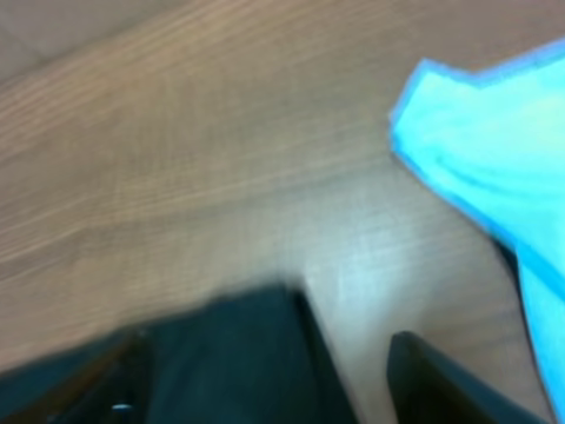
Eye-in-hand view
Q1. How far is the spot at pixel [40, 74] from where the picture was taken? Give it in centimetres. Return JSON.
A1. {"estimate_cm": 30.1}

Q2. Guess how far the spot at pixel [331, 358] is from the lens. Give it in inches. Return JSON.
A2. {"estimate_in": 7.7}

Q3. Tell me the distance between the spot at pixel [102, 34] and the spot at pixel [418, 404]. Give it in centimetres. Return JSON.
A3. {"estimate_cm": 32.5}

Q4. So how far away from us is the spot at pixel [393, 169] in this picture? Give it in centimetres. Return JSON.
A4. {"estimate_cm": 21.0}

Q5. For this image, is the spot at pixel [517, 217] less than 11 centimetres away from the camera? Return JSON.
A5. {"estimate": false}

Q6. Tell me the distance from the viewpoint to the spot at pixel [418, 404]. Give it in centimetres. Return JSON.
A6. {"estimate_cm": 7.8}

